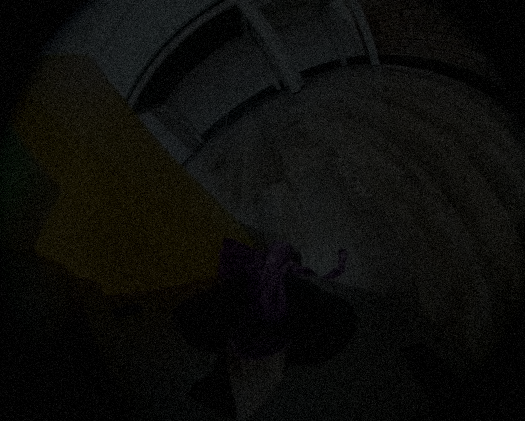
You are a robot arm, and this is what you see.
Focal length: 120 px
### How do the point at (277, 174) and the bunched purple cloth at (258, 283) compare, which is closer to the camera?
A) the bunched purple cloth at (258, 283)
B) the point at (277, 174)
A

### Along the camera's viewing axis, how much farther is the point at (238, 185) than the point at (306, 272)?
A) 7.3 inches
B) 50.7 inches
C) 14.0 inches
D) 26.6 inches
A

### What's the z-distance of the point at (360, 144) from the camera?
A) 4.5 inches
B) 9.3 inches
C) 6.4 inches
C

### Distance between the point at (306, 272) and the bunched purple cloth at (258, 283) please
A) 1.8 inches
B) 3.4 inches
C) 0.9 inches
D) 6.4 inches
A

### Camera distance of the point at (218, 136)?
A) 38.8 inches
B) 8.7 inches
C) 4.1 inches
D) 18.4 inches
A

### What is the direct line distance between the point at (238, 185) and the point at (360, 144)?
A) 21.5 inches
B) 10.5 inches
B

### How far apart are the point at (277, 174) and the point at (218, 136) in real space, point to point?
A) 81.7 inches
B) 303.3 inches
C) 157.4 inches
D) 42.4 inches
D

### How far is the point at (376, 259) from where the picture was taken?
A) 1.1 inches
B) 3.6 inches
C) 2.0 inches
B

